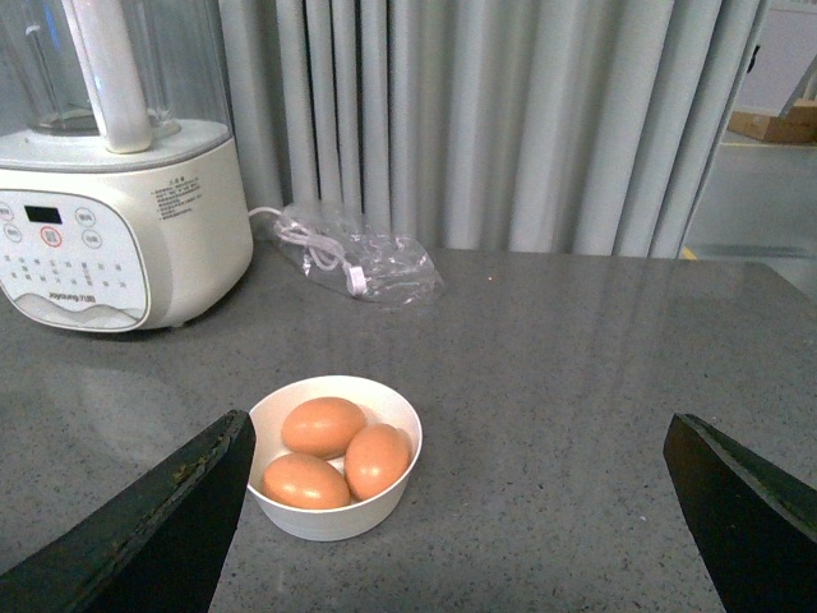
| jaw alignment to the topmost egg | Left: 6.7 cm, down: 16.8 cm |
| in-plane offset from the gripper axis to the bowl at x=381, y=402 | Left: 2.9 cm, down: 16.9 cm |
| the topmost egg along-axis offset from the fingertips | 18.1 cm |
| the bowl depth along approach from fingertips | 20.8 cm |
